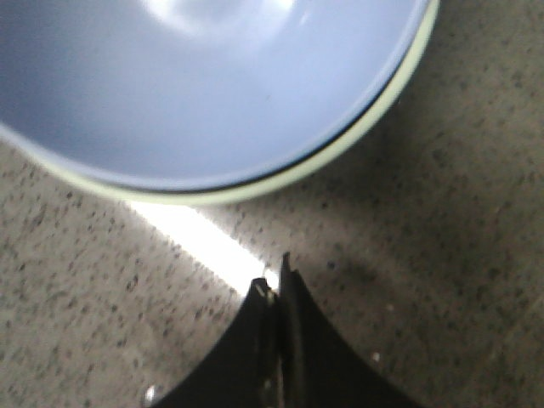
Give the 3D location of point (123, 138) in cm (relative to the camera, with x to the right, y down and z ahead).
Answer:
(-4.4, -1.7, 12.6)

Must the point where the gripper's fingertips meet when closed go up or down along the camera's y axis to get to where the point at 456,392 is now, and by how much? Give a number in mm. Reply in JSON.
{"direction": "down", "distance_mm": 36}

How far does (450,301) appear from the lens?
14.8cm

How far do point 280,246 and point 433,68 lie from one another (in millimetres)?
87

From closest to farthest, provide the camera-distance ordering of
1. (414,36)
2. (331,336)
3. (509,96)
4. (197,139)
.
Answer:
(331,336), (414,36), (197,139), (509,96)

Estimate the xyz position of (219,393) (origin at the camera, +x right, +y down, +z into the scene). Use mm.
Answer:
(-8, 30, 65)

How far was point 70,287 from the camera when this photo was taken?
0.541 ft

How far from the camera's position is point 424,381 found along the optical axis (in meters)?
0.146

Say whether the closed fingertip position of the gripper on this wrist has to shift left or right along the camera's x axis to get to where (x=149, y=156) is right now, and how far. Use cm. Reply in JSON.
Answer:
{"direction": "left", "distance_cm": 3.7}

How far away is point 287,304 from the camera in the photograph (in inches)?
3.74

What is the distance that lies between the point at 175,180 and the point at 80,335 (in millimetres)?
93

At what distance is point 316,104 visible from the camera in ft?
0.402

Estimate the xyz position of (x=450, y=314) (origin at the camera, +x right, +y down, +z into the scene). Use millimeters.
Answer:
(63, 42, 147)

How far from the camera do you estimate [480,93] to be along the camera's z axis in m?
0.154

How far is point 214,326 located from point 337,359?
9.1cm

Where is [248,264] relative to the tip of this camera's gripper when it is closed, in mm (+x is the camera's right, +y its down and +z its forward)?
(-11, -5, 41)

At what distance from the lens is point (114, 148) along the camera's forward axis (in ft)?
0.398

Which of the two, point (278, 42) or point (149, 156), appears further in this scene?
point (278, 42)

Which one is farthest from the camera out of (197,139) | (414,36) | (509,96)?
(509,96)

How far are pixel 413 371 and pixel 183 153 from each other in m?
0.108

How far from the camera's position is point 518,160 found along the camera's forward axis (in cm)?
15.0

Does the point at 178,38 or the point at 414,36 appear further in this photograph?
the point at 178,38

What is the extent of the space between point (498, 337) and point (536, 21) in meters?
0.115

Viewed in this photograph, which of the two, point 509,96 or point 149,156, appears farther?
point 509,96

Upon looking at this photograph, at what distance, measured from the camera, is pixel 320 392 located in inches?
2.52

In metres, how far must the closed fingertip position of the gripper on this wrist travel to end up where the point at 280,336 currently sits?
0.019

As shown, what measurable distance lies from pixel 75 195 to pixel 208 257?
0.060 metres
